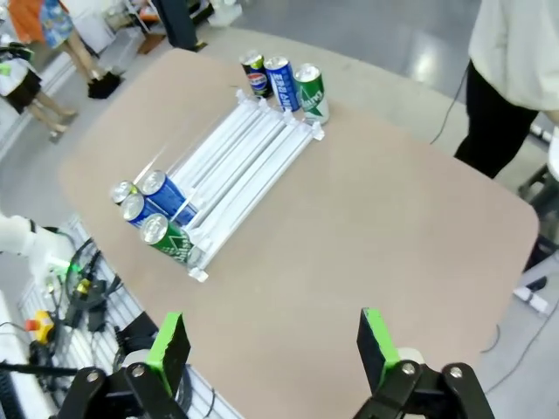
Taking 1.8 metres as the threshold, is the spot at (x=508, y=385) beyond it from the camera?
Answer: No.
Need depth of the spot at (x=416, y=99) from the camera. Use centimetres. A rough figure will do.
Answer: 166 centimetres.
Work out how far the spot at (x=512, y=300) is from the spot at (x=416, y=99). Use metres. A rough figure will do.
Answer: 1.22 metres.
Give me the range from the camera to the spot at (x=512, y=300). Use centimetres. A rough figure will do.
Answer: 116 centimetres.
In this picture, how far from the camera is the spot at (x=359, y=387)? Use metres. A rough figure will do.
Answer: 0.43 metres.
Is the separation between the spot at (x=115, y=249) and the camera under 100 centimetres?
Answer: Yes.
